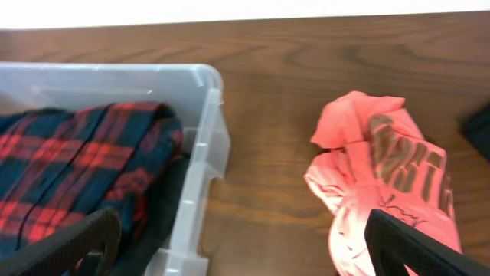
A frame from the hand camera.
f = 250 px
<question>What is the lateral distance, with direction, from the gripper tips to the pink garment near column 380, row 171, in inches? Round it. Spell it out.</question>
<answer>Six inches to the right.</answer>
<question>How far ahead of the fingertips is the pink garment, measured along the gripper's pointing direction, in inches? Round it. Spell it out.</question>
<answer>Six inches.</answer>
